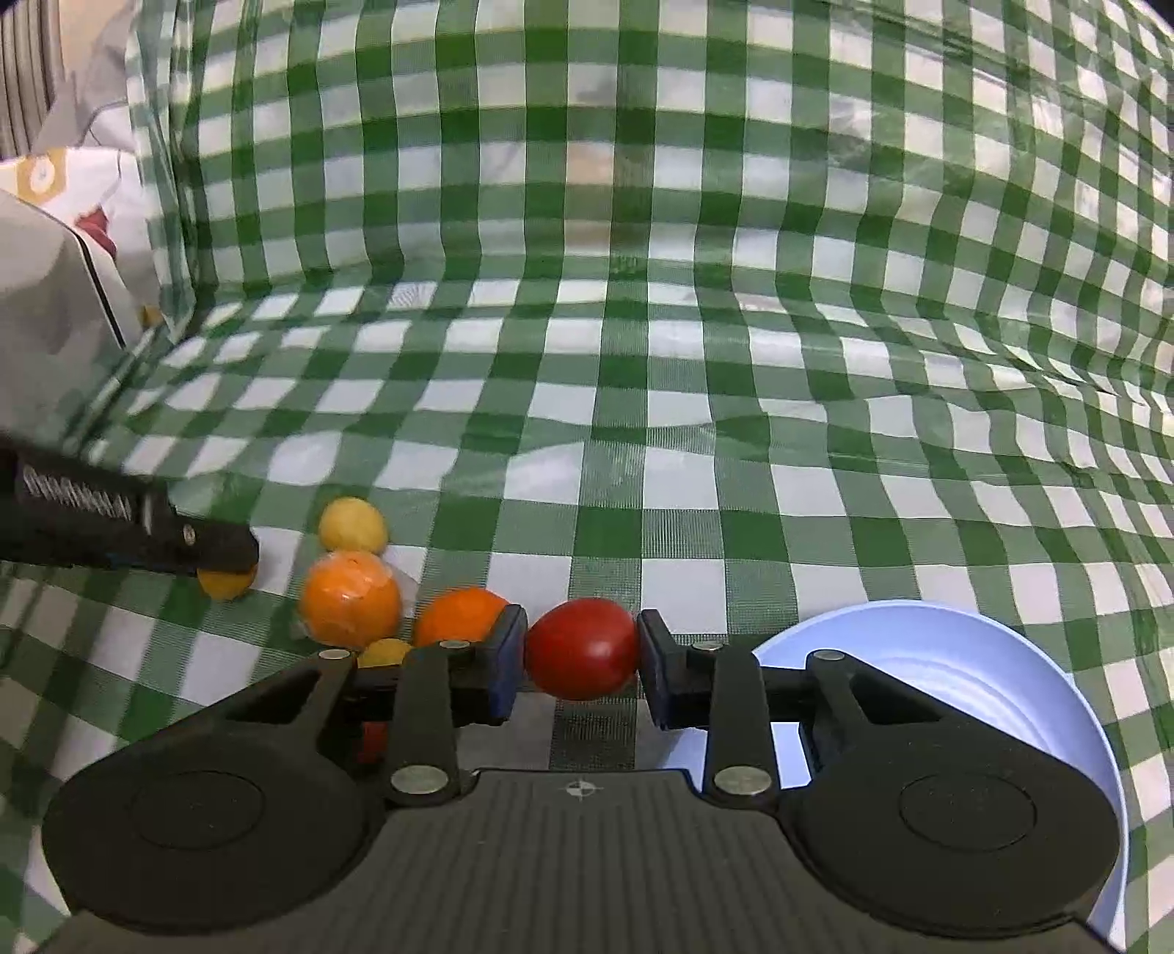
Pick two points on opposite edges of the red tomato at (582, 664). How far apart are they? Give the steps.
Actual span ≈ 2.5 cm
Endpoints: (582, 599), (582, 700)
Apparent span = 700 - 599 = 101 px
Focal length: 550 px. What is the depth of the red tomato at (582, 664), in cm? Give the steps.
Depth = focal length × actual span / apparent span = 550 × 2.5 / 101 = 13.6 cm
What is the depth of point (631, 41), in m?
0.269
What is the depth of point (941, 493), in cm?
23.8
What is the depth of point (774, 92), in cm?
28.4
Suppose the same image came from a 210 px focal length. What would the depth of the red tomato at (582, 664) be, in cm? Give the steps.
Depth = focal length × actual span / apparent span = 210 × 2.5 / 101 = 5.2 cm
